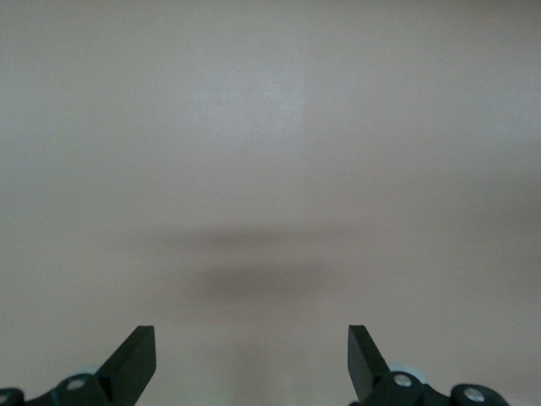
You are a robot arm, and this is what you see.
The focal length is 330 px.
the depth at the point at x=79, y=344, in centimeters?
About 62 cm.
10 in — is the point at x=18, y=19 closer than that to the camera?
Nope
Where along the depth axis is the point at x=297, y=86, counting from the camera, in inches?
22 in.
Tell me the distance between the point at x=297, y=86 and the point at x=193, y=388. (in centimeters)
61 cm or so.
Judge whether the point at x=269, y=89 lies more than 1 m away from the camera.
Nope
